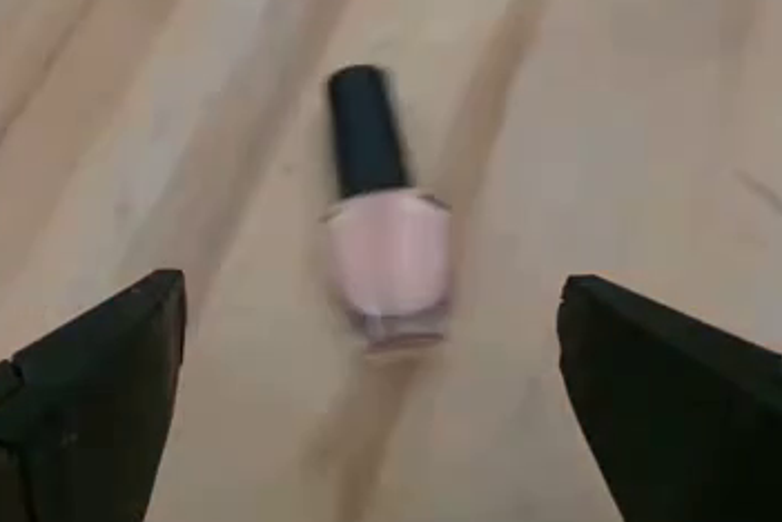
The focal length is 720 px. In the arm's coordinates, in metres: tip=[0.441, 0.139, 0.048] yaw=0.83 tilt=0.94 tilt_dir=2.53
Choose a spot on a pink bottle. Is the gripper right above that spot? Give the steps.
Pink bottle: at (384, 226)
Going straight down, the gripper lands at: (385, 378)
Gap right in the image ≈ 0.003 m
Gap up in the image ≈ 0.025 m
Image right, in the arm's axes = (cos(yaw), sin(yaw)) = (cos(0.83), sin(0.83)) = (0.675, 0.738)
Image up, in the arm's axes = (-sin(yaw), cos(yaw)) = (-0.738, 0.675)
Move = gap right * image right + gap up * image up = 0.003 * (0.675, 0.738) + 0.025 * (-0.738, 0.675) = (-0.016, 0.019) m
Goal = tip + move = (0.441, 0.139) + (-0.016, 0.019) = (0.425, 0.158) m
Distance to move = sqrt((-0.016)^2 + 0.019^2) = 0.025 m
Lined up (within 0.02 m)? 0.025 >= 0.02, so no
